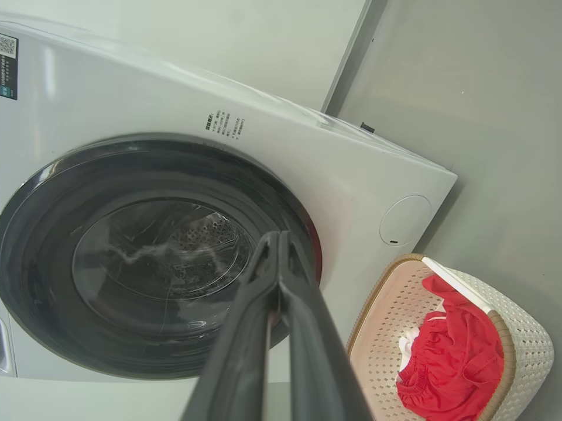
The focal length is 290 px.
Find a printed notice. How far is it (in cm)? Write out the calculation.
Position in the image: (225, 124)
Opposite edges: (208, 117), (242, 129)
Apparent span = √((242 - 208)² + (129 - 117)²) = 36 px
Actual span ≈ 4.6 cm
Depth = focal length · actual span / apparent span = 290 · 4.6 / 36 = 37.1 cm
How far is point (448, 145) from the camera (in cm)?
60.5
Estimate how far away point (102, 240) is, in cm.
43.2
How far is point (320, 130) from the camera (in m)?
0.423
